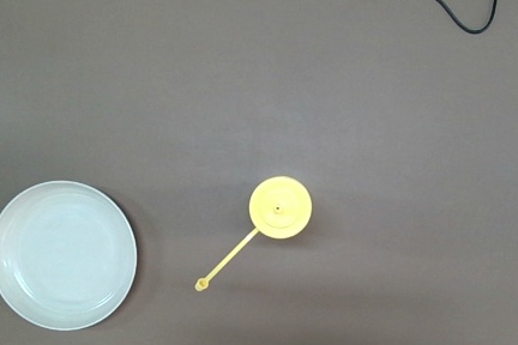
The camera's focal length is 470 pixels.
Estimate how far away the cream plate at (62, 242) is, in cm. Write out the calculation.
True size ≈ 19.8 cm
Edges: (62, 181), (62, 330)
Apparent size = 330 − 181 = 149 px
Distance from the camera = focal length × true size / apparent size = 470 × 19.8 / 149 = 62.5 cm
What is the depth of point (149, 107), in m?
0.623
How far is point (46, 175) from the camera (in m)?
0.630
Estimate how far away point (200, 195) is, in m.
0.625
